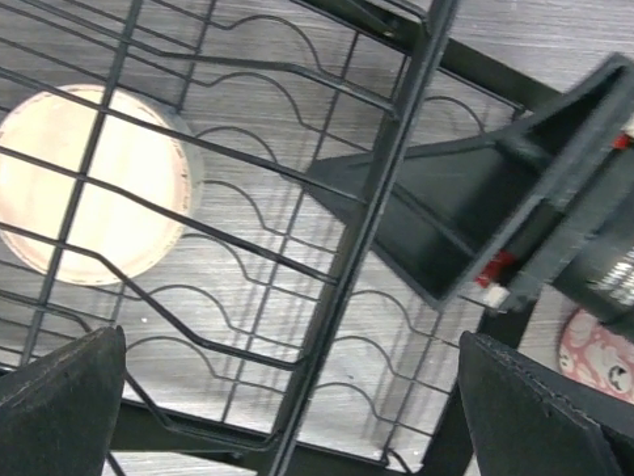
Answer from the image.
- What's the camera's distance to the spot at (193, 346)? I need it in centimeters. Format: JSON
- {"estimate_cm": 37.2}
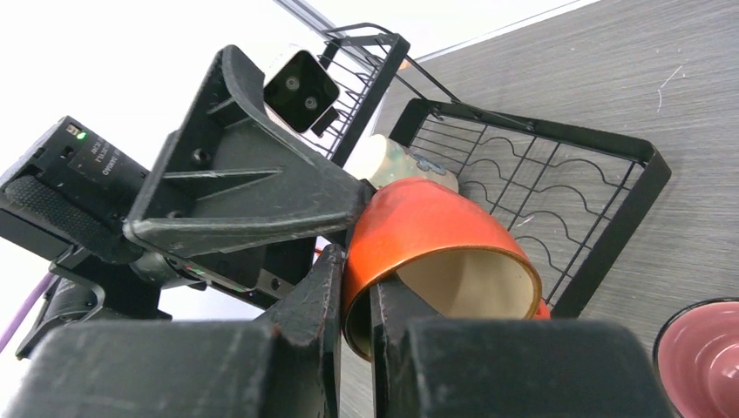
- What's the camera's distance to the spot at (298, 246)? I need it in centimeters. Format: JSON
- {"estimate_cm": 21.2}
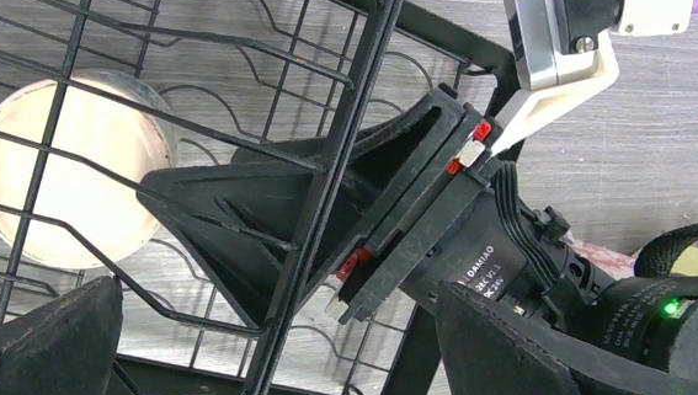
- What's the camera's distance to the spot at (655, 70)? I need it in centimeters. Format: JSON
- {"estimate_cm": 50.0}
